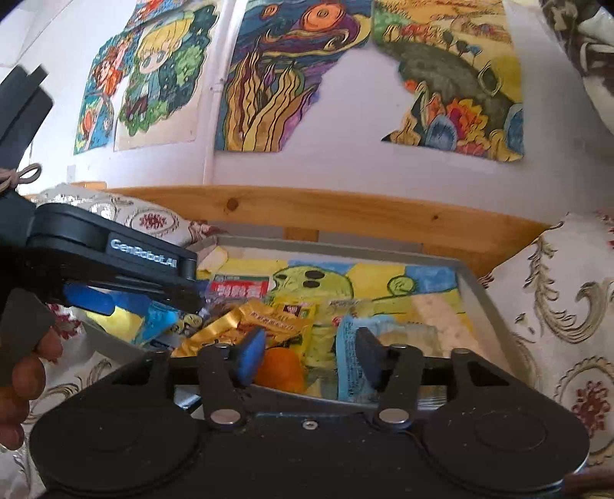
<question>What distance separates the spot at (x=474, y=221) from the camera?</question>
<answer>Estimated at 32.3 cm.</answer>
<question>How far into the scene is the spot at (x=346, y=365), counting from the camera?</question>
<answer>18.0 cm, roughly.</answer>
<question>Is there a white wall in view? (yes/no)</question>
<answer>Yes</answer>
